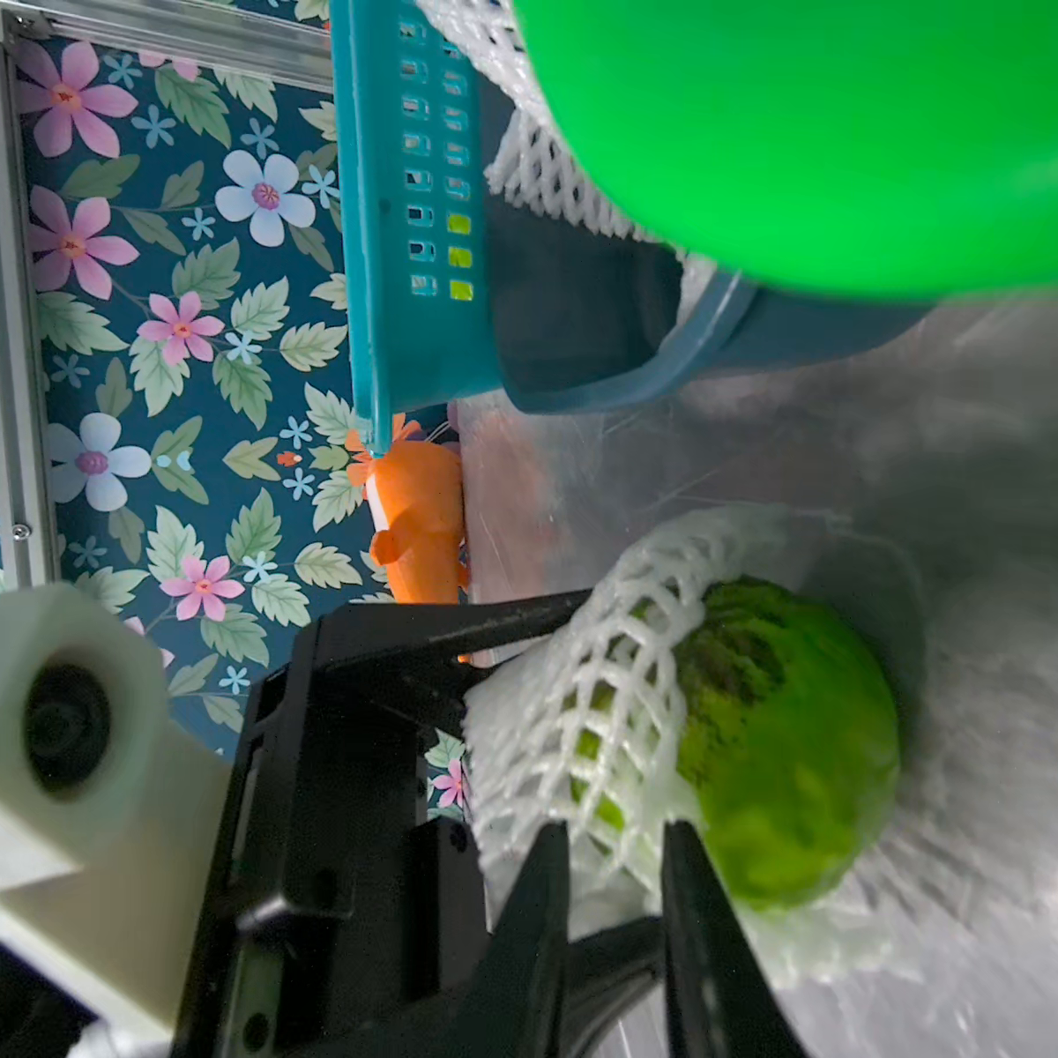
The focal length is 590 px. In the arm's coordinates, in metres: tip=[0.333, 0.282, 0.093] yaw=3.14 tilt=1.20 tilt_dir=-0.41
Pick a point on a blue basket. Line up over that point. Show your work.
Blue basket: pixel (420, 339)
Going straight down, the gripper lands at: (833, 792)
Gap right in the picture ≈ -0.130 m
Gap up in the picture ≈ 0.098 m
Picture right, in the arm's axes = (cos(yaw), sin(yaw)) = (cos(3.14), sin(3.14)) = (-1.000, 0.002)
Picture up, in the arm's axes = (-sin(yaw), cos(yaw)) = (-0.002, -1.000)
Move = gap right × picture right + gap up × picture up = -0.130 × (-1.000, 0.002) + 0.098 × (-0.002, -1.000) = (0.130, -0.098) m
Target = tip + move = (0.333, 0.282) + (0.130, -0.098) = (0.463, 0.184) m
Distance to move = √(0.130² + (-0.098)²) = 0.163 m
Lined up before the move (within 0.02 m)? 0.163 ≥ 0.02, so no
